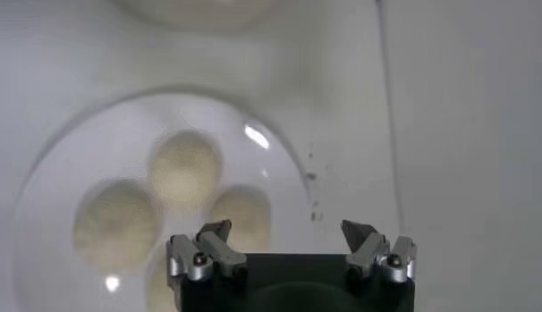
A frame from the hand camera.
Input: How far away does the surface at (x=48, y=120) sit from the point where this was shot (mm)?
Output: 316 millimeters
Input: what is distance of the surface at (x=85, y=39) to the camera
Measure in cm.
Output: 33.5 centimeters
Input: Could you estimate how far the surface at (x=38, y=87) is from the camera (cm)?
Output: 31.7 centimeters
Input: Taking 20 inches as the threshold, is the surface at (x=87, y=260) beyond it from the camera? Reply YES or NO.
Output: NO
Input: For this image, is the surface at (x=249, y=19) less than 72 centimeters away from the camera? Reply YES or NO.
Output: YES
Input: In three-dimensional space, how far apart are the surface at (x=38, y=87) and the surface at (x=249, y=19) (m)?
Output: 0.260 meters
